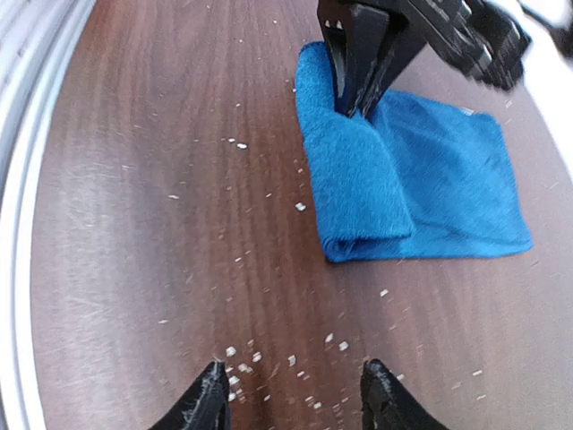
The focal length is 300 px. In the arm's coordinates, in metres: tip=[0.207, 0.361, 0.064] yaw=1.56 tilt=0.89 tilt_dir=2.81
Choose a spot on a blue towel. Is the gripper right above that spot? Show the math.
Blue towel: pixel (414, 183)
Where the gripper would land: (256, 364)
Error right in the picture ≈ 0.105 m
Error up in the picture ≈ 0.111 m
Picture right, in the arm's axes = (cos(yaw), sin(yaw)) = (cos(1.56), sin(1.56)) = (0.011, 1.000)
Picture up, in the arm's axes = (-sin(yaw), cos(yaw)) = (-1.000, 0.011)
Move = error right × picture right + error up × picture up = 0.105 × (0.011, 1.000) + 0.111 × (-1.000, 0.011) = (-0.110, 0.106) m
Goal = tip + move = (0.207, 0.361) + (-0.110, 0.106) = (0.097, 0.467) m
Distance to move = √((-0.110)² + 0.106²) = 0.153 m
Lined up (within 0.02 m)? 0.153 ≥ 0.02, so no
